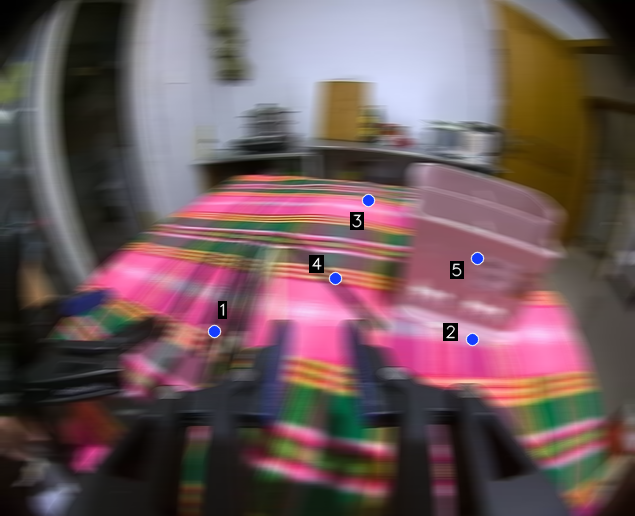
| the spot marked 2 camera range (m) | 0.20 |
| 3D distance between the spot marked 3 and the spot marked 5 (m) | 0.36 |
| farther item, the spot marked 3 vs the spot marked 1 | spot marked 3 |
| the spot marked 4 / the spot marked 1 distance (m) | 0.15 |
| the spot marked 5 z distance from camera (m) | 0.17 |
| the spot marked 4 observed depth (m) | 0.29 |
